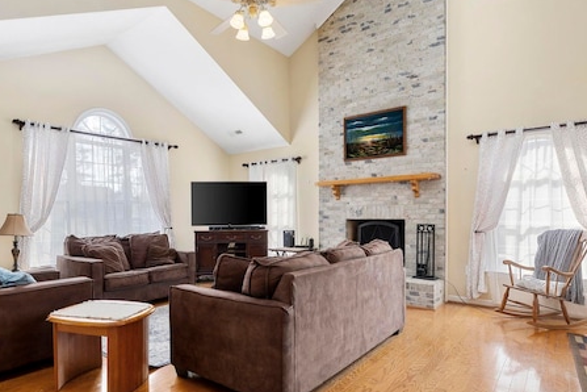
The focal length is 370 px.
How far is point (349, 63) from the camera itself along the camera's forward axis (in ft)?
21.4

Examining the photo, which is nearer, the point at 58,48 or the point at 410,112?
the point at 58,48

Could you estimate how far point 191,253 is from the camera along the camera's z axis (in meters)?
5.52

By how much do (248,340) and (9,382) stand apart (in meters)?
1.92

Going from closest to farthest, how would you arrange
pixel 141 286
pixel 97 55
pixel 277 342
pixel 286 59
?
1. pixel 277 342
2. pixel 141 286
3. pixel 97 55
4. pixel 286 59

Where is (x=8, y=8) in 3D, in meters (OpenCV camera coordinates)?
(-2.59, -1.70, 3.18)

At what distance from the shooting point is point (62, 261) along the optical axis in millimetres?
4430

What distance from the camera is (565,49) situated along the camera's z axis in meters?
4.87

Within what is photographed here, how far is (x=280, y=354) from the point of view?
2.18 m

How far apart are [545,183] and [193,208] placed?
5148 mm

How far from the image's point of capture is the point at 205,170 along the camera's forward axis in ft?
24.3

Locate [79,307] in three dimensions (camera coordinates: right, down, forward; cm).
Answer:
(-163, 84, 258)

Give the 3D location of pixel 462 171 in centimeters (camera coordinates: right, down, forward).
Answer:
(229, -31, 545)

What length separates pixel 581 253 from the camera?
4.32 meters

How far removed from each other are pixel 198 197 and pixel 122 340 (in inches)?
172

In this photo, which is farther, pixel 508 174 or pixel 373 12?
pixel 373 12

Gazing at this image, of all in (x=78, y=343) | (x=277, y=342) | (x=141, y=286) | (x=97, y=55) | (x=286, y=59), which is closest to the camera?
(x=277, y=342)

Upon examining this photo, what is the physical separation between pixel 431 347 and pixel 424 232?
2.32 metres

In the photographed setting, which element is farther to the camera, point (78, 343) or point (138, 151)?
point (138, 151)

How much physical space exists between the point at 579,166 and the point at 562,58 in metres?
1.31

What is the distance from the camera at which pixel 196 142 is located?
723 cm

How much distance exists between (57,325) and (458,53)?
19.1 ft

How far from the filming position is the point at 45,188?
4.74 meters
